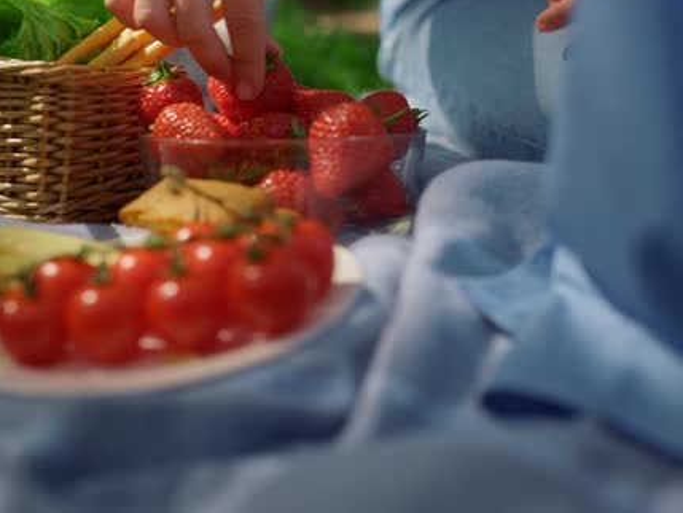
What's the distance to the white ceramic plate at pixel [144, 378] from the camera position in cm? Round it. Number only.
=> 74
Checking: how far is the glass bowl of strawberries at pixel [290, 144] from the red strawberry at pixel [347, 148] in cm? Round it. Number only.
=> 4
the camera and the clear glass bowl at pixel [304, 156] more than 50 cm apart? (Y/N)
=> Y.
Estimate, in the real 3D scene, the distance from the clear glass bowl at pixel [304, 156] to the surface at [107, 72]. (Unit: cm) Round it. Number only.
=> 16
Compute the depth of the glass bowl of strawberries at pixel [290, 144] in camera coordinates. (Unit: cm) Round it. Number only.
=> 92
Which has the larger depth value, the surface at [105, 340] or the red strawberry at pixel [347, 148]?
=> red strawberry at pixel [347, 148]
